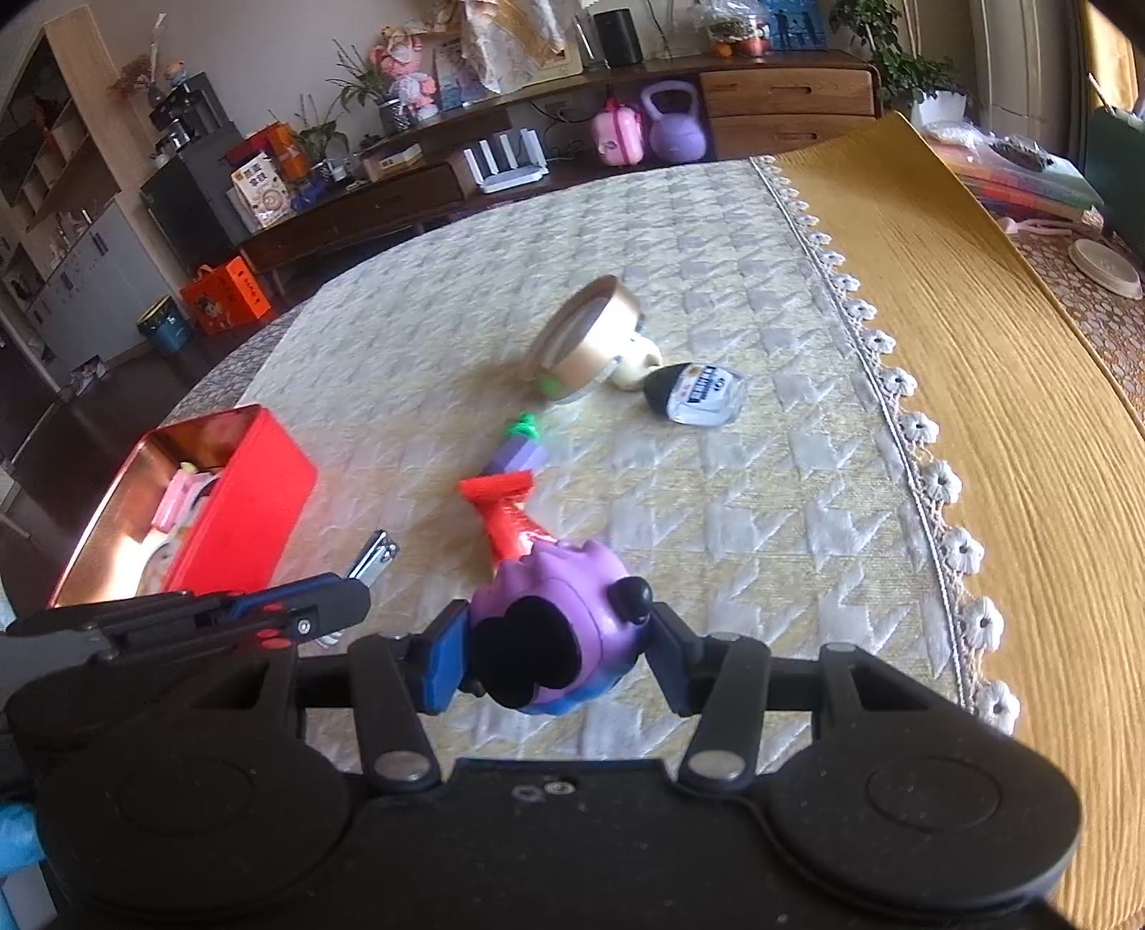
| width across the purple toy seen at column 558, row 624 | 1.8 inches |
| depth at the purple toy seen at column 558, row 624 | 4.6 inches |
